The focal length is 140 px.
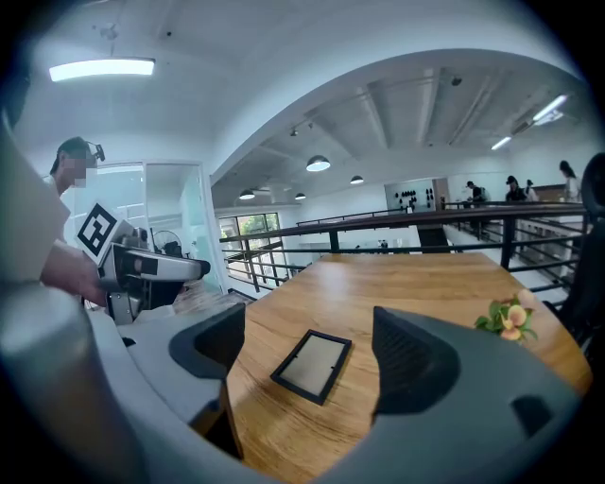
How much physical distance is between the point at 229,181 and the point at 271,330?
214.21 inches

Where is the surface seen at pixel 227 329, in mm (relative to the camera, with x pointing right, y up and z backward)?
(-40, -47, -61)

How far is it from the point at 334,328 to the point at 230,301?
228.2cm

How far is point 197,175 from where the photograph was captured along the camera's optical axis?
6.640ft

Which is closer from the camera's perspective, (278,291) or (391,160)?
(278,291)

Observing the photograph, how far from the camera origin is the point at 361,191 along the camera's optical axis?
5.54 m

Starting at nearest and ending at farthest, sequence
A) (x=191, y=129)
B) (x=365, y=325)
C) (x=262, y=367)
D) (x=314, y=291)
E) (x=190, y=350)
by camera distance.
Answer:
(x=190, y=350) → (x=262, y=367) → (x=365, y=325) → (x=314, y=291) → (x=191, y=129)

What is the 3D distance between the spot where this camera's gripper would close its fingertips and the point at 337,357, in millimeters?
243

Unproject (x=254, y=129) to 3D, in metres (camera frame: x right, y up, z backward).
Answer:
(-0.561, 1.230, -1.335)

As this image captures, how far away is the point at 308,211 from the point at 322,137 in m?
3.59

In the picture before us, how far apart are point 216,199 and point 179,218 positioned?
1736 mm

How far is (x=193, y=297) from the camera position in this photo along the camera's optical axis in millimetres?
2285

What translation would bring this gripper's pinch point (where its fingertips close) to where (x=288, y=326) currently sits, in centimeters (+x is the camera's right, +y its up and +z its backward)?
(-3.7, -19.7, -26.0)

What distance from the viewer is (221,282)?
2220mm

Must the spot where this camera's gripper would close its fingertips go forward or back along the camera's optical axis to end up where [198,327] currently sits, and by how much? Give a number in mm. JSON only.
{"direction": "back", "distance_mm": 60}

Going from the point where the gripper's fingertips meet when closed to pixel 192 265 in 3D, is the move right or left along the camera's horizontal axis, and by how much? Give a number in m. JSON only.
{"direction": "left", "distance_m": 0.129}

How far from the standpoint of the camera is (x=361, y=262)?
0.76 metres

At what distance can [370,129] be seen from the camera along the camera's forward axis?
3300 millimetres

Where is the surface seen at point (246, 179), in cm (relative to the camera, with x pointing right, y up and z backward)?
(-214.4, 219.9, -482.7)

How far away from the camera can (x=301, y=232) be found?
1.31 meters

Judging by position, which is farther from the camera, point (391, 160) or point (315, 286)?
point (391, 160)

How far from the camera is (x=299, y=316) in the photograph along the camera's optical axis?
0.41 meters

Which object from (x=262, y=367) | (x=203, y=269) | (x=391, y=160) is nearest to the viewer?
(x=203, y=269)

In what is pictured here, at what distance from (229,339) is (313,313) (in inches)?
15.70

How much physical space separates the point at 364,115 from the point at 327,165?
187.7 cm

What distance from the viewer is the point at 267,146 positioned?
11.890 feet
